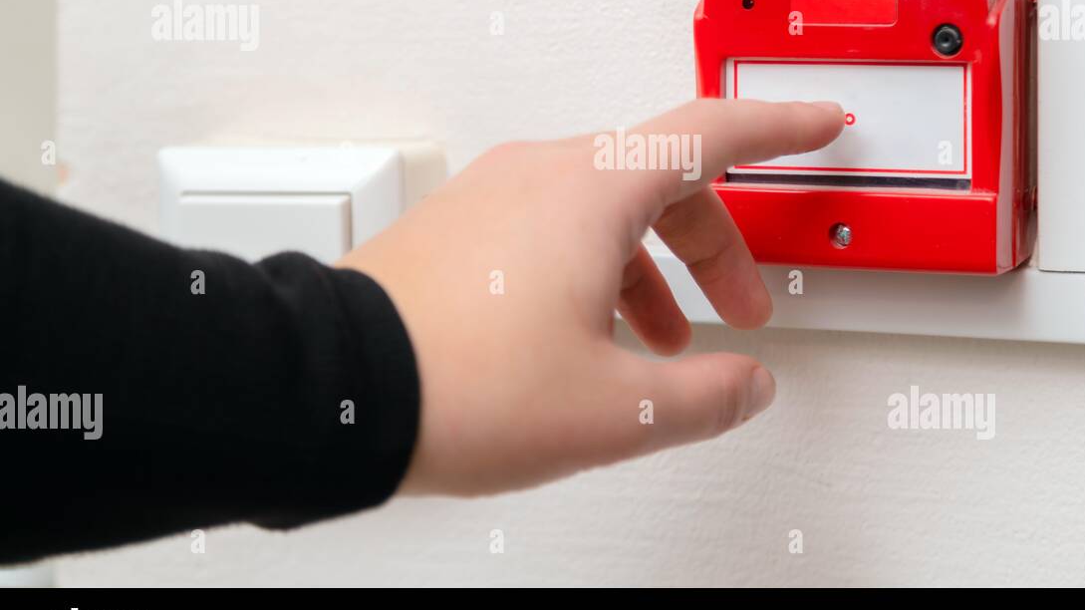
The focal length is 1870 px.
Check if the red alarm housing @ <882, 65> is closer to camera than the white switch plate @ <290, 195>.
Yes

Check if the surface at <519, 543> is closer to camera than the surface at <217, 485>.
No

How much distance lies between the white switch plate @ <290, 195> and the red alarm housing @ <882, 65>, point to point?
Around 19.9 cm

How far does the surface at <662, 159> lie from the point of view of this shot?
Around 47.5 cm

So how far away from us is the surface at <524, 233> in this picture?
Around 44.8 cm

